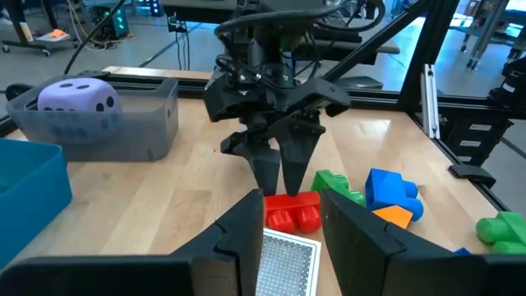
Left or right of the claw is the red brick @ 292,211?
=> right
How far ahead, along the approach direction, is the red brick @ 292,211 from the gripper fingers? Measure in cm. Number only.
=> 15.1
